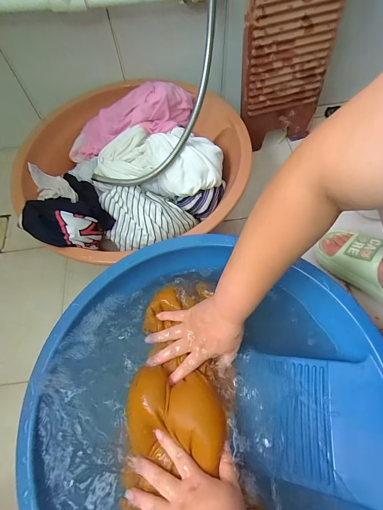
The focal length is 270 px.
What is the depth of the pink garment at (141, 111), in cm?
63.0
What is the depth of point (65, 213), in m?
0.489
